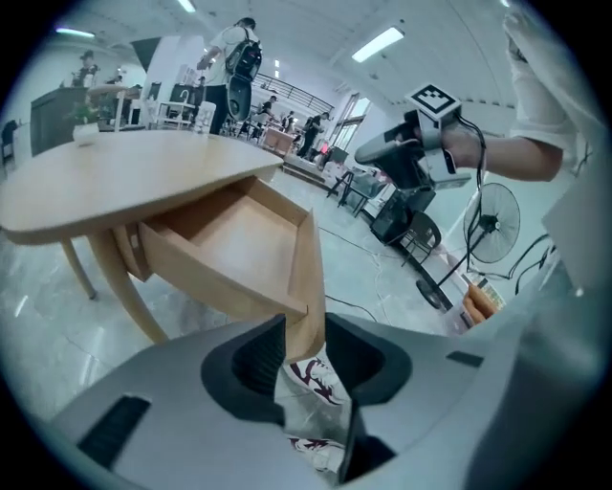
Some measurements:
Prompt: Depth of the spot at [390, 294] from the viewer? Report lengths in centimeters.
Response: I'd estimate 105.3 centimeters.

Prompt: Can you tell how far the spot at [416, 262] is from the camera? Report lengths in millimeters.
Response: The depth is 1939 millimeters.

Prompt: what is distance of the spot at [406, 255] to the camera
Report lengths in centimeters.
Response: The camera is 210.1 centimeters from the spot at [406, 255].

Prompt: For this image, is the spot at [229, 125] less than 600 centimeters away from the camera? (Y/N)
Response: Y

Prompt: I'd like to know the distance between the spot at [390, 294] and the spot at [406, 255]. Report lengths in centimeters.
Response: Best guess: 145.3 centimeters.

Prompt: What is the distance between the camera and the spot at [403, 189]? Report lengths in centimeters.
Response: The camera is 21.7 centimeters from the spot at [403, 189].

